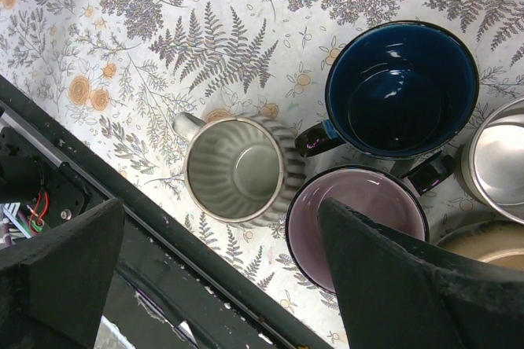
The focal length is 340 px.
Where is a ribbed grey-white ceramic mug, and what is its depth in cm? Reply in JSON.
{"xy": [243, 171], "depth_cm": 34.6}
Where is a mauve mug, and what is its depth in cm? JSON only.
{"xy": [378, 195], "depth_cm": 23.0}
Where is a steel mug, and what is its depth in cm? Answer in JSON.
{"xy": [507, 152], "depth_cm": 25.9}
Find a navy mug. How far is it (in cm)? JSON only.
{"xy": [404, 74], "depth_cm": 28.1}
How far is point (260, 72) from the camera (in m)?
0.347
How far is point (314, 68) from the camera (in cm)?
32.4
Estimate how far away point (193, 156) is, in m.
0.293
